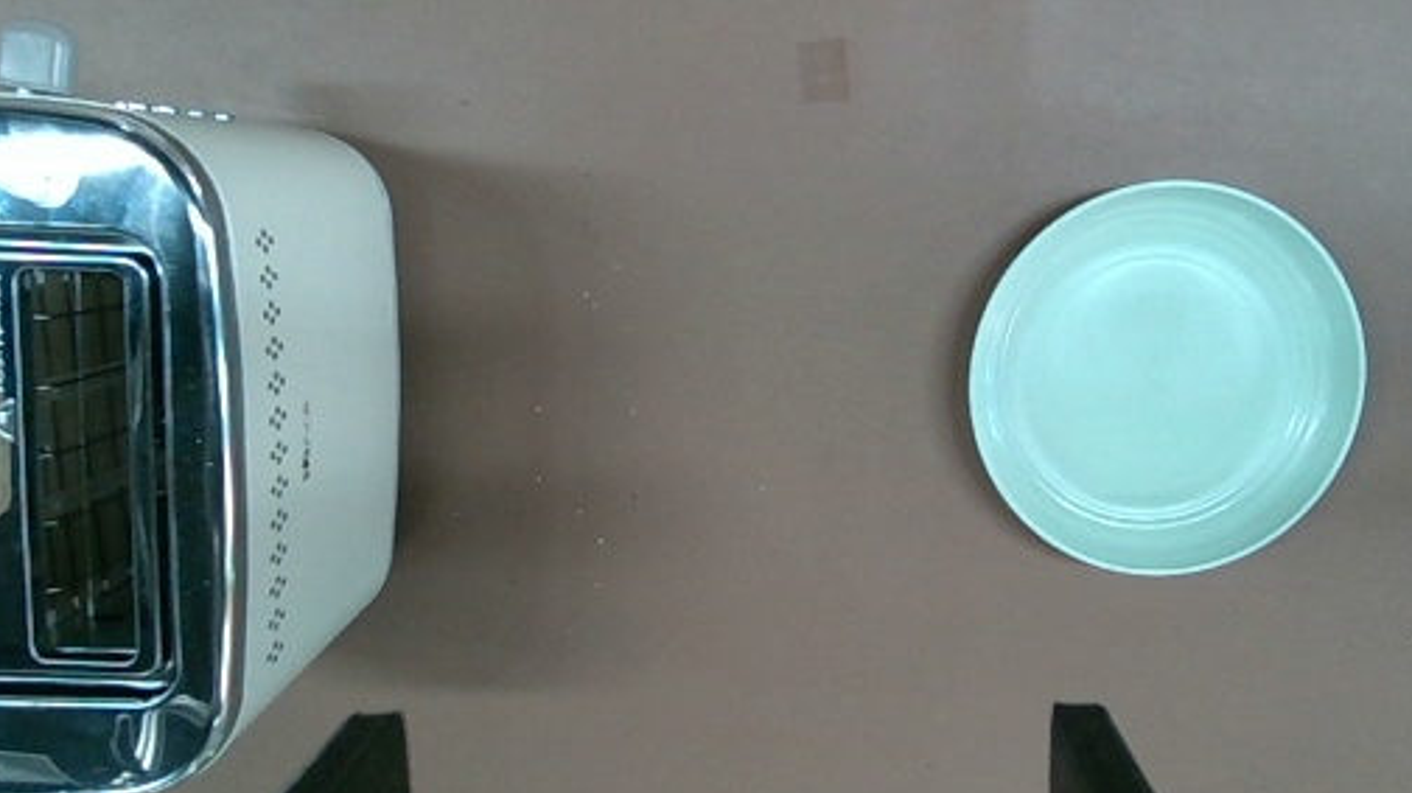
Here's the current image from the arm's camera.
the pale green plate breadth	19.9 cm
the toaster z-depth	36.0 cm
